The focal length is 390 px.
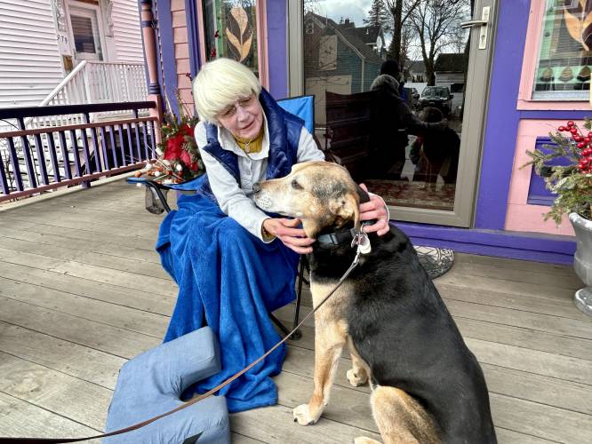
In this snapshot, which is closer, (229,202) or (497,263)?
(229,202)

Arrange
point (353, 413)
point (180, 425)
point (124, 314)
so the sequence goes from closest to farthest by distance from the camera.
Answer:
point (180, 425), point (353, 413), point (124, 314)

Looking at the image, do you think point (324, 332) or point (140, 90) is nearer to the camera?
point (324, 332)

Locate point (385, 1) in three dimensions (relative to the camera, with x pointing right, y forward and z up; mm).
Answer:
(753, 3291, 1861)

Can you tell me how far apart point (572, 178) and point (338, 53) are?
2.08 meters

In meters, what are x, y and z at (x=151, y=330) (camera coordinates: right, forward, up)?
(-0.79, 2.13, -0.59)

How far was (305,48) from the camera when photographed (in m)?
3.27

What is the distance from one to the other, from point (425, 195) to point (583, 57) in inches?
56.6

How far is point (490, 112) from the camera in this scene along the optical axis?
8.84 ft

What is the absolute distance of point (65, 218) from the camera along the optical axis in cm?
405

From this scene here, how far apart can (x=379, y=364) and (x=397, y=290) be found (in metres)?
0.24

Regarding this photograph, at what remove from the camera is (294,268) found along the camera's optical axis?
1981 mm

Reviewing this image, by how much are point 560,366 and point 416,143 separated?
2467 millimetres

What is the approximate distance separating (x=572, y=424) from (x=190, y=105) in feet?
13.3

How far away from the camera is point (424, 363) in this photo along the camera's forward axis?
3.74 ft

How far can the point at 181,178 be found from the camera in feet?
8.74

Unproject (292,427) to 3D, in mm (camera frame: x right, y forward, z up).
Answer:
(-12, 1497, -789)

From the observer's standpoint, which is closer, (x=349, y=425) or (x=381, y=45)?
(x=349, y=425)

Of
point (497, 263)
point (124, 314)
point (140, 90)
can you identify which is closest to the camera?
point (124, 314)

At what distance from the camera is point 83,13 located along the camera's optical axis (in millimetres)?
9242

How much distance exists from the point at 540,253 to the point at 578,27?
1481mm

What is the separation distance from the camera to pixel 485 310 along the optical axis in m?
2.23

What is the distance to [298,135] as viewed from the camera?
6.47 ft
